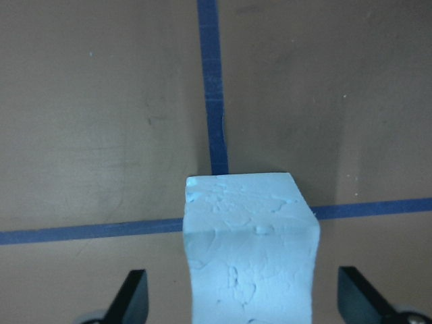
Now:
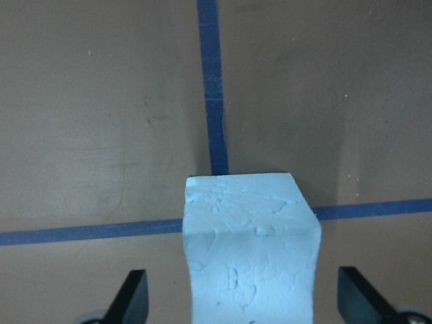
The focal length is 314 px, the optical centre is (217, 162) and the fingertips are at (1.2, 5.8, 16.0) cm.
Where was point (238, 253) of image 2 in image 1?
[238, 252]
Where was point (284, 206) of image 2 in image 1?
[283, 206]
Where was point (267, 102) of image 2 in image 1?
[265, 104]
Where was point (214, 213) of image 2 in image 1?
[214, 212]
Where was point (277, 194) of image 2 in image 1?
[277, 193]
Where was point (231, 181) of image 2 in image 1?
[231, 180]
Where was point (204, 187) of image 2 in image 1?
[204, 186]
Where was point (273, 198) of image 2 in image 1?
[272, 197]
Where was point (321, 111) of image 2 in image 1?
[320, 111]
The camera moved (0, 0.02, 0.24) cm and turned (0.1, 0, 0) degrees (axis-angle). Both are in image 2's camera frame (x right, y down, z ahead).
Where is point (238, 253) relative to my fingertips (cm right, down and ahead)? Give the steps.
Match in image 1: (238, 252)
Lens distortion: small
Without the rotation = (238, 252) rotated by (-0.1, 0, 0) degrees = (238, 253)
Disparity in x = 238 - 238 = 0 px, too small to triangulate
Depth by eye ≈ 13.3 cm
Right of the camera = (x - centre x) · depth / focal length = (238 - 217) · 13.3 / 314 = 0.9 cm
Down from the camera = (y - centre y) · depth / focal length = (253 - 162) · 13.3 / 314 = 3.9 cm
Offset = (right, down, depth) - fingertips = (0.9, 3.9, 13.3) - (1.2, 5.8, 16.0) = (-0.3, -1.9, -2.7) cm
Between the fingers? no
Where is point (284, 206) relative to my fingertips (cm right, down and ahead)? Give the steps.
Match in image 1: (283, 206)
Lens distortion: small
Without the rotation = (283, 206) rotated by (-0.1, 0, 0) degrees = (283, 207)
Disparity in x = 283 - 284 = -1 px, too small to triangulate
Depth by eye ≈ 14.6 cm
Right of the camera = (x - centre x) · depth / focal length = (284 - 217) · 14.6 / 314 = 3.1 cm
Down from the camera = (y - centre y) · depth / focal length = (206 - 162) · 14.6 / 314 = 2.0 cm
Offset = (right, down, depth) - fingertips = (3.1, 2.0, 14.6) - (1.2, 5.8, 16.0) = (1.9, -3.8, -1.4) cm
Between the fingers? no
